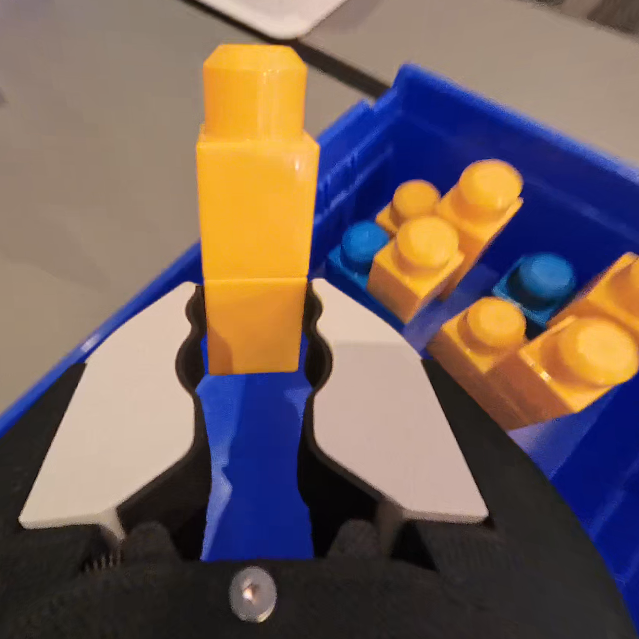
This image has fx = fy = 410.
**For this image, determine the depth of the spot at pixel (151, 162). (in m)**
Around 0.335 m.

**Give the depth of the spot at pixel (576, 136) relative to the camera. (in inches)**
Maybe 13.5 in.

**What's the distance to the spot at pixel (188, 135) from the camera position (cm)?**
Close to 34.6 cm.

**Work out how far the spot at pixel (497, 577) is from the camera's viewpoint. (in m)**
Estimated at 0.061 m.

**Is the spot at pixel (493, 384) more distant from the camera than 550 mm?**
No

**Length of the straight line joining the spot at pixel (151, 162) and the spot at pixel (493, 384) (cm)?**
The distance is about 30.8 cm.

